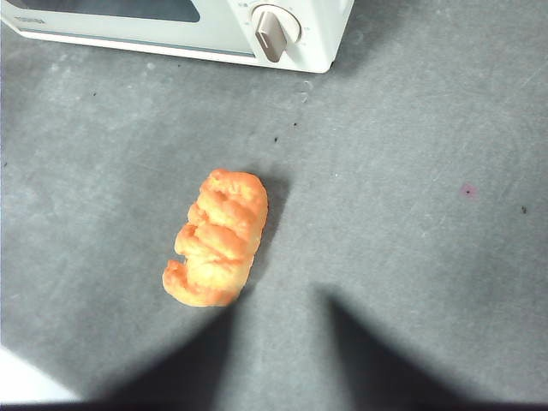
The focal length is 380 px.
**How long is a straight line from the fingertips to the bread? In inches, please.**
6.4 in

